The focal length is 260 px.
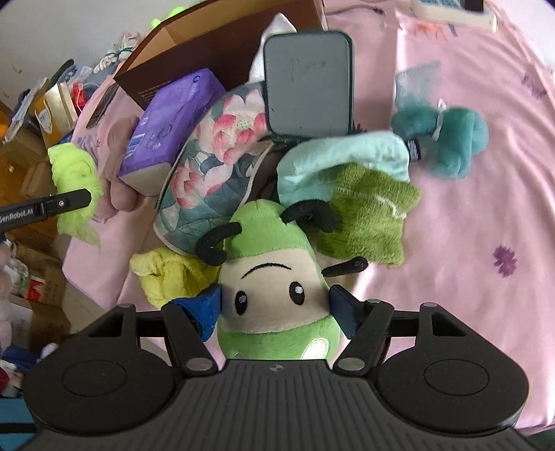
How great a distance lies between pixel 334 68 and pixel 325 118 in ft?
0.121

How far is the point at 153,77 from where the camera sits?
290 mm

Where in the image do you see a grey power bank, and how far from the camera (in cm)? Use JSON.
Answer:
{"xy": [307, 83], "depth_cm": 15.9}

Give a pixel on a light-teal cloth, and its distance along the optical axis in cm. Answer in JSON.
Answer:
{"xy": [341, 150], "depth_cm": 15.6}

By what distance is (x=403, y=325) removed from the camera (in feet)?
0.258

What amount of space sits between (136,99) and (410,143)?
15.60 inches

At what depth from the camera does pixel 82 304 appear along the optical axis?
4.293 ft

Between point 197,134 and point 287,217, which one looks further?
point 197,134

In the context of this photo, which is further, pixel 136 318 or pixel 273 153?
pixel 273 153

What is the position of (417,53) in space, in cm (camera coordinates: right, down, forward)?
(19.1, -23.4, 25.4)

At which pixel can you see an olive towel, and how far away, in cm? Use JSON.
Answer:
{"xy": [368, 215], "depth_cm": 16.3}

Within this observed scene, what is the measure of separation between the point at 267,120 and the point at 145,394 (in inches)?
7.62

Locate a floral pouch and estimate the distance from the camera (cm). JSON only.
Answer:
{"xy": [212, 167], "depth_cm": 19.5}

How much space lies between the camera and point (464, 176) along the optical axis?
7.00 inches

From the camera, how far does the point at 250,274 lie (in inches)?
4.83

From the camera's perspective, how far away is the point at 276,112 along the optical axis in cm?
18.5

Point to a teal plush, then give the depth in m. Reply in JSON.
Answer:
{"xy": [447, 135], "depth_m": 0.169}

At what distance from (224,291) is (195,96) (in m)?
0.235

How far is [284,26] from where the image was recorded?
0.191 m

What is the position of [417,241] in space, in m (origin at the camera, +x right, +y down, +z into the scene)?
(0.109, 0.013, 0.180)

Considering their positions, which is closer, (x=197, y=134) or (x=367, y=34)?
(x=197, y=134)

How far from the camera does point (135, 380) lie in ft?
0.148

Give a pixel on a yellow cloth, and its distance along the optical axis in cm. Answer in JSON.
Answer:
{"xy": [167, 274], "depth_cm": 19.2}
